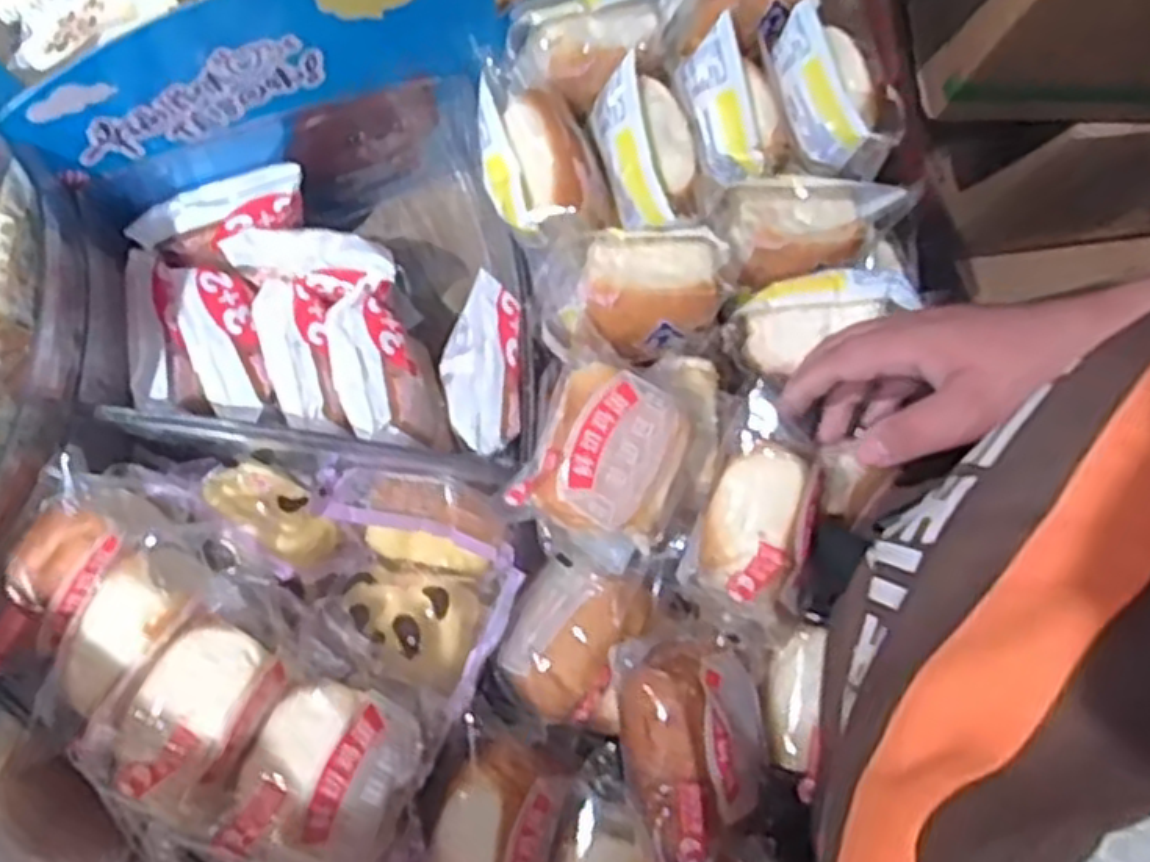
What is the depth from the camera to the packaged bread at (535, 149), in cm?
57.0
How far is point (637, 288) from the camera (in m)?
0.556
